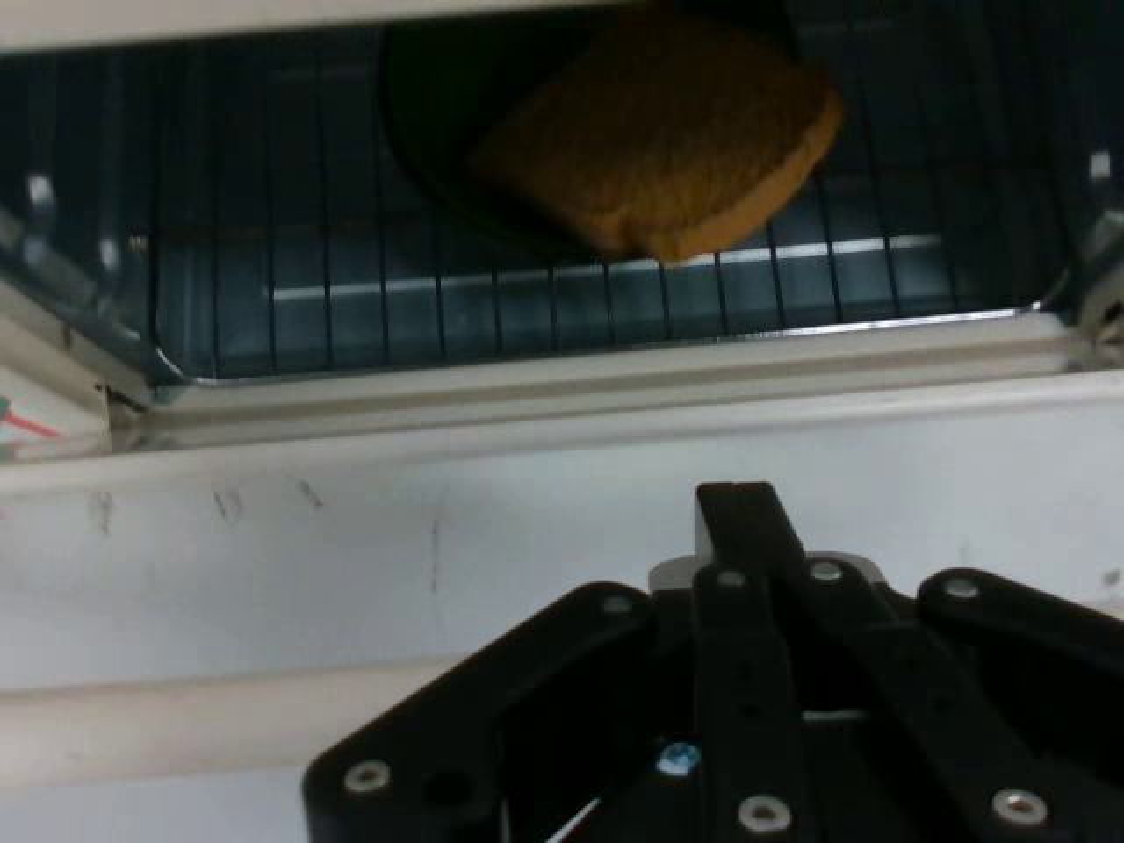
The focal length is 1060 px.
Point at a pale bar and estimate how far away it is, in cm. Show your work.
Pixel: (194, 724)
Opposite edges: (225, 678), (232, 769)
Size in the image = sqrt((232 - 225)^2 + (769 - 678)^2) = 91 px
Physical size: about 3.8 cm
Depth = focal length * physical size / size in the image = 1060 * 3.8 / 91 = 44.3 cm
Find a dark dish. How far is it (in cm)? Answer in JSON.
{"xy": [439, 106], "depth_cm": 42.9}
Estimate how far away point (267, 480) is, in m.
0.493
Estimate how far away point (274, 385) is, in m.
0.457
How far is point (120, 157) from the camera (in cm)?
43.7
